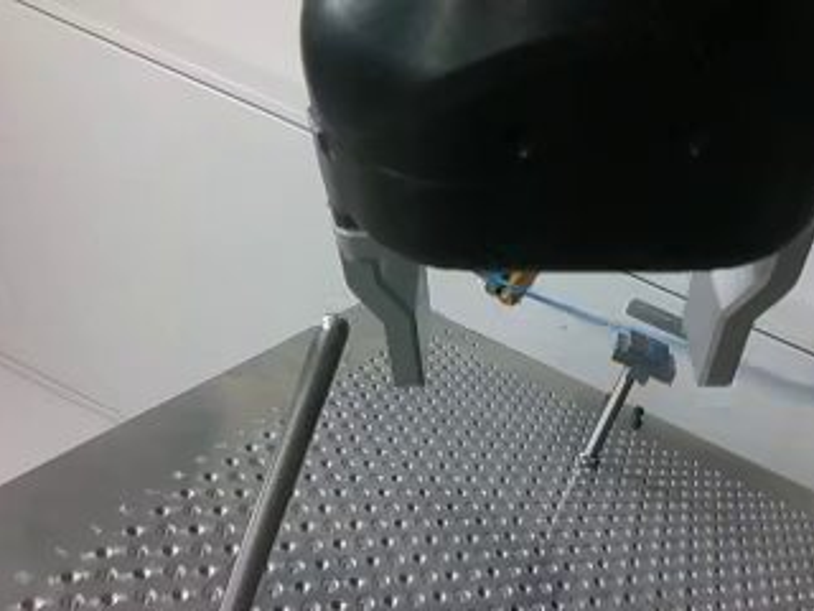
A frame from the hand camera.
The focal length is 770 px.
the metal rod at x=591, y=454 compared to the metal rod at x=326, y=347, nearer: The metal rod at x=326, y=347.
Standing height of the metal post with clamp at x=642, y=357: 11.6 centimetres.
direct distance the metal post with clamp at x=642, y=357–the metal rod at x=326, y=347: 30.1 centimetres.
